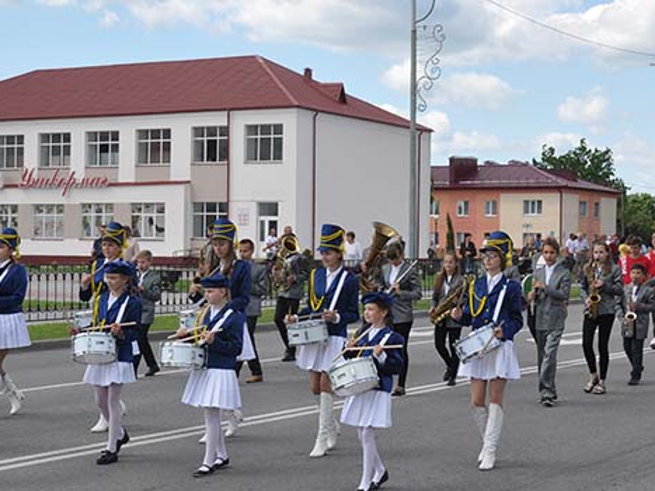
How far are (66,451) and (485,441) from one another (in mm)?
3637

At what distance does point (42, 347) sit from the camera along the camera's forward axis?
20.5 metres

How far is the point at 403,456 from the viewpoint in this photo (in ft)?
33.7

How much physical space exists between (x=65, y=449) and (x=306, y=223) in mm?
43688

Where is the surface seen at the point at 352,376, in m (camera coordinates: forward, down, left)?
(8.63, 0.95, -0.18)

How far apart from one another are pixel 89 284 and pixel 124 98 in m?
47.8

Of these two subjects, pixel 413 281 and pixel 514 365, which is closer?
pixel 514 365

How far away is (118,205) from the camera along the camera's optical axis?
5759 centimetres

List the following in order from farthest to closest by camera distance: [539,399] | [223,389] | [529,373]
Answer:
[529,373], [539,399], [223,389]

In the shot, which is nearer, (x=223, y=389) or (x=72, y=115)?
(x=223, y=389)

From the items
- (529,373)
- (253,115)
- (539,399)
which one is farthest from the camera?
(253,115)

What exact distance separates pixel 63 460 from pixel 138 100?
49.7 m

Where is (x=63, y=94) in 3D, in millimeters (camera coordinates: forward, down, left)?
(61567, -7845, 13719)

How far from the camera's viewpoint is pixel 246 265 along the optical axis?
35.0 ft

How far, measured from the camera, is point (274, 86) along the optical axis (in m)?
55.5

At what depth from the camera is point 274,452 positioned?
412 inches

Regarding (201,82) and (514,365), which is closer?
(514,365)

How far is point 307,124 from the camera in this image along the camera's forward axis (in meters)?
54.1

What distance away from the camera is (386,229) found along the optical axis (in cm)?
1342

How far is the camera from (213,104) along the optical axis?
182 ft

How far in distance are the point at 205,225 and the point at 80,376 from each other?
39.6 metres

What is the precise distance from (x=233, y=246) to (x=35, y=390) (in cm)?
464

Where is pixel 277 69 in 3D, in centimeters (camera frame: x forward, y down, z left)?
(5854, -869, 249)
